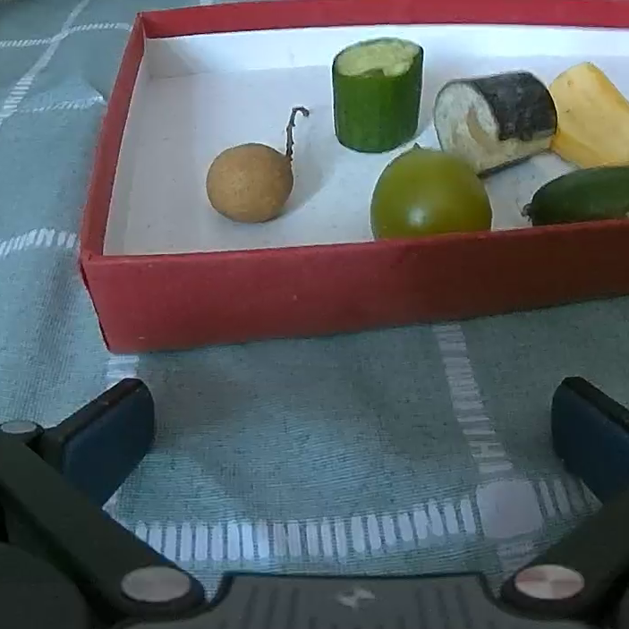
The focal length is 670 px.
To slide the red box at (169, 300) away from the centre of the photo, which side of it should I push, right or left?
right
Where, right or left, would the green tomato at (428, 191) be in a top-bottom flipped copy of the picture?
right
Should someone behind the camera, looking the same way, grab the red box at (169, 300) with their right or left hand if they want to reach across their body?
right
